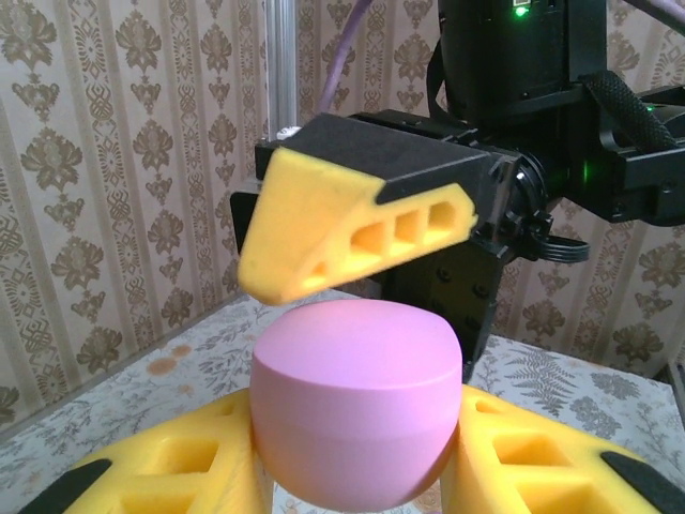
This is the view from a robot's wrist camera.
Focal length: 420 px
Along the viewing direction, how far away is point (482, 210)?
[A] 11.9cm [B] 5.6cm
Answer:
A
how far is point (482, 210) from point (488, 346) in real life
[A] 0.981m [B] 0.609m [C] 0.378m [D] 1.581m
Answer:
B
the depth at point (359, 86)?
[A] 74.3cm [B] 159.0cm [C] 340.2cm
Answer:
A
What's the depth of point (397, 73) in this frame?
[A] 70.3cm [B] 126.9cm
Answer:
A
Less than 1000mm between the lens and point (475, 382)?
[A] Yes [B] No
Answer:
A
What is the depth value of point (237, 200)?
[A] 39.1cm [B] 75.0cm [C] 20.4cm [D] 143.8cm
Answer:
C
